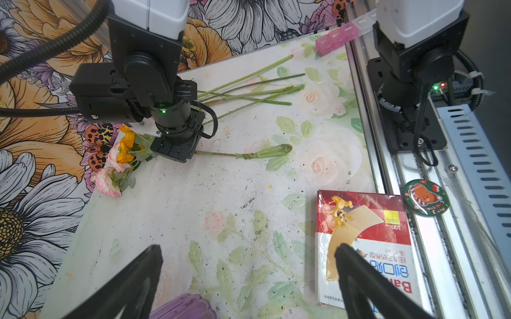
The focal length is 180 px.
[request] How far does the TCP still need to travel forward to reach the level of the round cartoon badge seen at x=426, y=198 (inches)? Roughly is fine.
[reply] 5 inches.
[request] Operator check: the round cartoon badge seen at x=426, y=198 left or right of TCP?
[reply] Right.
